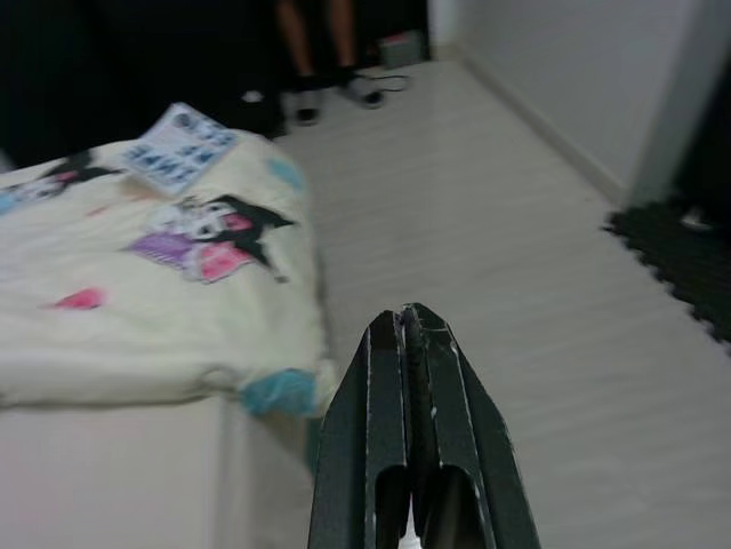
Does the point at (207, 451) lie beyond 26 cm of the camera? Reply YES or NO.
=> YES
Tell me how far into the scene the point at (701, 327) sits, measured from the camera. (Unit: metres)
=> 1.030 m
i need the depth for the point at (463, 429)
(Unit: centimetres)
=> 7.2 cm
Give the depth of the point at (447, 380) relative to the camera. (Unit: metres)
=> 0.080 m
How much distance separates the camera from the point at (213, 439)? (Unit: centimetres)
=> 50.9 cm
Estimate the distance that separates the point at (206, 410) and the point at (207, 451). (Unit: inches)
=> 1.8 in
